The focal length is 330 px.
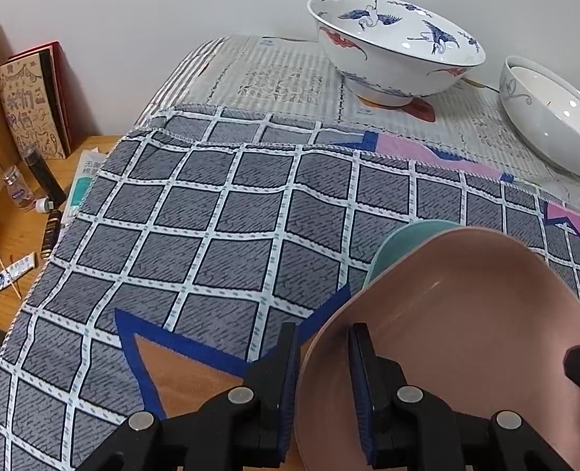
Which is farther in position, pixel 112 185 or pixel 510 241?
pixel 112 185

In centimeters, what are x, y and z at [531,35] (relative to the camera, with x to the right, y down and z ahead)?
(31.5, -28.0, 28.8)

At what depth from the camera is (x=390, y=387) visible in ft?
0.26

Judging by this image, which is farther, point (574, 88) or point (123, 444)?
point (574, 88)

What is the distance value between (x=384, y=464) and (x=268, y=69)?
35.0 cm

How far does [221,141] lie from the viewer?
0.25 meters

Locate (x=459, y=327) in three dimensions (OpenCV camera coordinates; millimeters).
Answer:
(76, 41, 130)

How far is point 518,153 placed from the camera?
0.28 m

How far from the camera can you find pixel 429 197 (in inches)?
8.44

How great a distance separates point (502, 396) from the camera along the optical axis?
0.11 m

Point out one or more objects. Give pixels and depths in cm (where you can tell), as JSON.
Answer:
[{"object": "pink plate", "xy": [466, 337], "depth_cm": 12.7}, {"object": "wooden side table", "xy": [10, 227]}, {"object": "teal plate", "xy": [402, 242]}]

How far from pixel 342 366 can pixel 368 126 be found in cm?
21.7

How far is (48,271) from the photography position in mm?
167

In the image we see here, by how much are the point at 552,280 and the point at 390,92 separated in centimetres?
21.0

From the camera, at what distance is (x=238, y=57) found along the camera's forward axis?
332mm

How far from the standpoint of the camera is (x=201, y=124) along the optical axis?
25.7 centimetres

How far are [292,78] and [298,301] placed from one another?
0.801 ft
